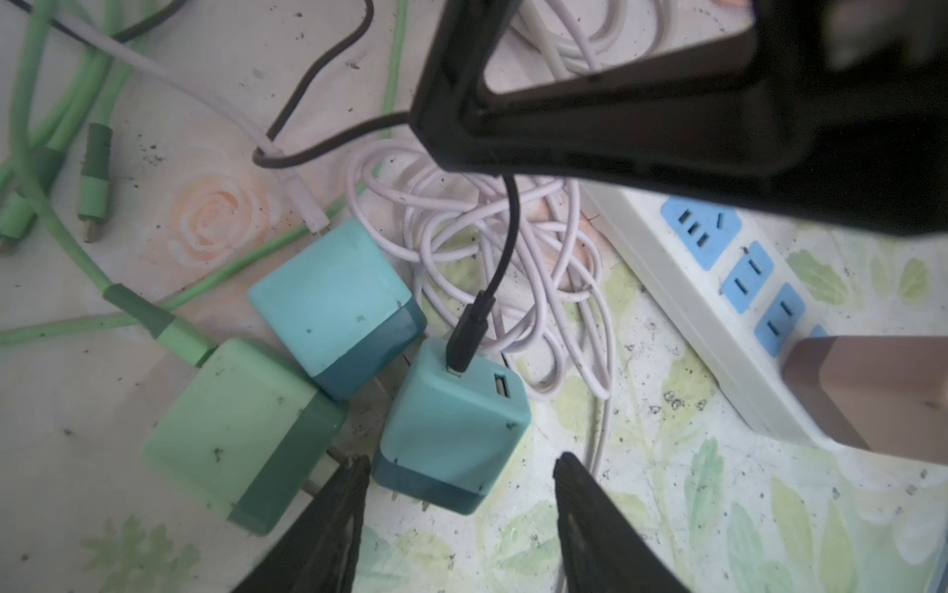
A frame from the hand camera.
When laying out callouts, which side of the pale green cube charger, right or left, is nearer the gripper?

right

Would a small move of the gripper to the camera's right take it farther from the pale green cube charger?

yes

